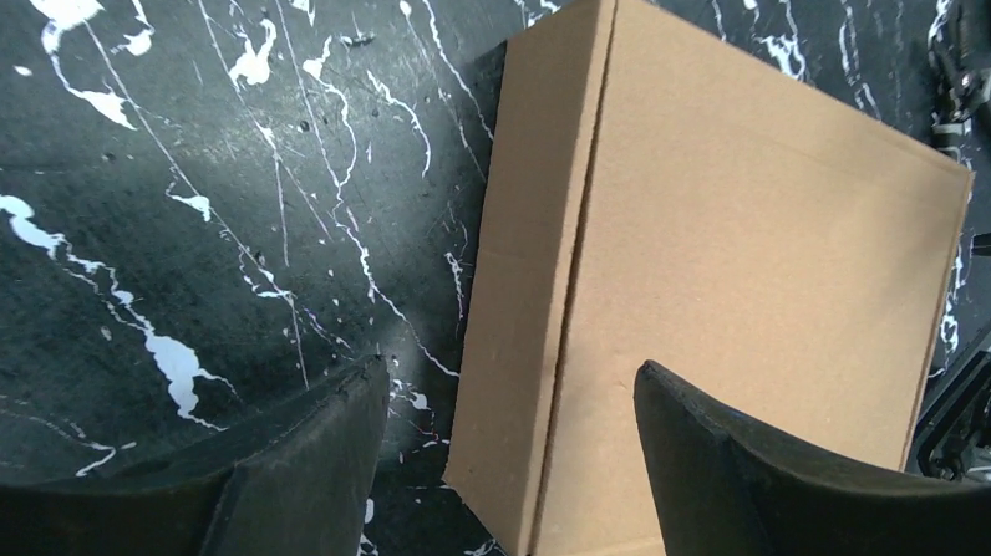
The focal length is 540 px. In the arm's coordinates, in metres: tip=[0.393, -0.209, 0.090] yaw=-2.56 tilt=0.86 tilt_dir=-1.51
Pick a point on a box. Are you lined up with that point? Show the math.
Box: at (720, 229)
Where the gripper would land if it went straight down: (419, 322)
Offset right in the image: about 0.094 m
Offset up in the image: about 0.037 m
Image right, in the arm's axes = (cos(yaw), sin(yaw)) = (cos(-2.56), sin(-2.56)) = (-0.836, -0.549)
Image up, in the arm's axes = (-sin(yaw), cos(yaw)) = (0.549, -0.836)
Move = offset right * image right + offset up * image up = 0.094 * (-0.836, -0.549) + 0.037 * (0.549, -0.836) = (-0.058, -0.083) m
Target = tip + move = (0.393, -0.209) + (-0.058, -0.083) = (0.335, -0.292) m
Length of the move = sqrt((-0.058)^2 + (-0.083)^2) = 0.101 m
Lined up (within 0.02 m)? 0.101 >= 0.02, so no
